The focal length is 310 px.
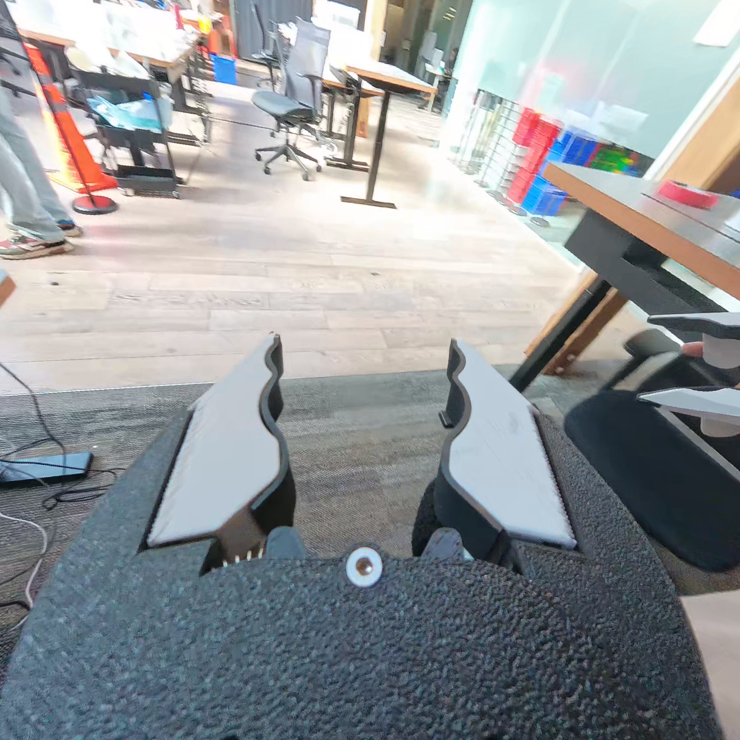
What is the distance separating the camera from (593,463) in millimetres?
897

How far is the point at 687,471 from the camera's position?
37.11 inches

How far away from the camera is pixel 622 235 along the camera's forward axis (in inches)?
24.81

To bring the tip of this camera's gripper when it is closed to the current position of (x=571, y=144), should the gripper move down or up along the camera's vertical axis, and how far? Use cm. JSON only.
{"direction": "up", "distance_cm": 231.2}

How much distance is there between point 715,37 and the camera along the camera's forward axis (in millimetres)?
2009

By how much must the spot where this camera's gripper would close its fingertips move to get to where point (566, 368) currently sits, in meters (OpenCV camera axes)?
(1.152, 0.004, 1.665)

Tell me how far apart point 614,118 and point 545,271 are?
4.353 ft

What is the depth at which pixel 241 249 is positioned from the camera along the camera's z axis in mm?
2085

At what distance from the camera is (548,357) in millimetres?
1212

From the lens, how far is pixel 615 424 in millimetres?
1011

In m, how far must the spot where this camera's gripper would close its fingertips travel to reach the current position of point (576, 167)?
0.913

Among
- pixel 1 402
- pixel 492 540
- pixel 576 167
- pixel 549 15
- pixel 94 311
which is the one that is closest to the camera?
pixel 492 540

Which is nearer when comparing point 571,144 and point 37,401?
point 37,401

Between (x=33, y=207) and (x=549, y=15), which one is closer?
(x=33, y=207)

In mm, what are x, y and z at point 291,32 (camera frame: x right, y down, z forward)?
(-828, -3545, 3261)

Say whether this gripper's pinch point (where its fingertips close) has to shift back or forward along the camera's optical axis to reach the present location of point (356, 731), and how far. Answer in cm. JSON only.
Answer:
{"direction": "back", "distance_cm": 11.6}

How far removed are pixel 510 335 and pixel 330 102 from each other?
3807 millimetres

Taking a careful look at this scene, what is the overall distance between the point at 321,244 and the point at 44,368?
1.719m

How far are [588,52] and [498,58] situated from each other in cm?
139.4

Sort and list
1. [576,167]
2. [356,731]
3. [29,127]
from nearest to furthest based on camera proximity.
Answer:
[356,731] → [576,167] → [29,127]

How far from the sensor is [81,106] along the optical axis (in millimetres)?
2087

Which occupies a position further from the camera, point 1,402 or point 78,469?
point 1,402

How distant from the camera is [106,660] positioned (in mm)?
44

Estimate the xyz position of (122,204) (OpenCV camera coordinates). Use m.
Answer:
(-1.728, -1.155, 2.166)

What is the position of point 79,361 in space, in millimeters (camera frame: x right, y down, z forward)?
(-1203, -34, 1285)

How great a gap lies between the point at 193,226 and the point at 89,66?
3.014 ft

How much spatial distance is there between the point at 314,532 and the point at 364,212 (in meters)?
2.762
